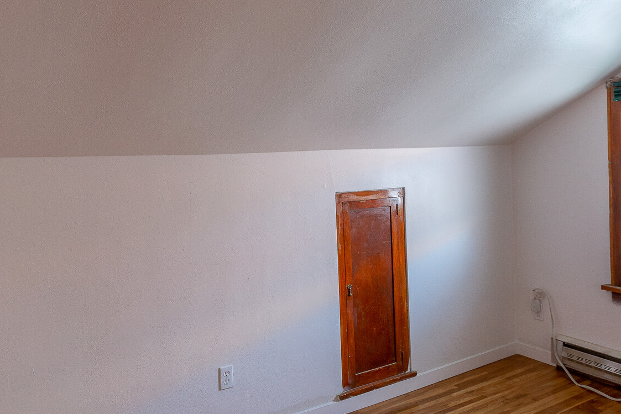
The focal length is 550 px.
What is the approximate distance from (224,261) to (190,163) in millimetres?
561

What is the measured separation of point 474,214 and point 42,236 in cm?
294

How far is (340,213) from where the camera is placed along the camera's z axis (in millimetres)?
3411

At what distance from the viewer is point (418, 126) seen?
3429 millimetres

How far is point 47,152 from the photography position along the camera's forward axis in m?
2.43

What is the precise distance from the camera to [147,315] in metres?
2.77

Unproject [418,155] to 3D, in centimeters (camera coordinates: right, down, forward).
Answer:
(73, -36, 378)

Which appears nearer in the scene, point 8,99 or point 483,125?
point 8,99

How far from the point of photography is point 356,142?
335 centimetres

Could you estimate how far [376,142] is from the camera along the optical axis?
3456mm

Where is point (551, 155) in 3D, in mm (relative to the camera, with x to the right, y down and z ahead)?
(1735, -377, 4052)

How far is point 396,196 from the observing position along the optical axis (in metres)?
3.66

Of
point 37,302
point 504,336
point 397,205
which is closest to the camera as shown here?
point 37,302

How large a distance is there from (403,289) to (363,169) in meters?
0.87

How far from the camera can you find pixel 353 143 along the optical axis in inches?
132

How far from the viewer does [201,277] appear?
2.92 meters

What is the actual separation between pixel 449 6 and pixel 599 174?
2.04 metres

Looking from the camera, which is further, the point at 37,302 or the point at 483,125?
the point at 483,125

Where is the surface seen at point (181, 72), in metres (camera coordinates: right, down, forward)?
(-0.53, -0.55, 2.22)

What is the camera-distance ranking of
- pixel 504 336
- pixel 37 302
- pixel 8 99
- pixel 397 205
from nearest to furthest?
1. pixel 8 99
2. pixel 37 302
3. pixel 397 205
4. pixel 504 336

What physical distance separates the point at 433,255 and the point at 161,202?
1991 millimetres

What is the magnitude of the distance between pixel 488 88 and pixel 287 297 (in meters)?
1.68

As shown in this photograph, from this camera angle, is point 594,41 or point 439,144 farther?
point 439,144
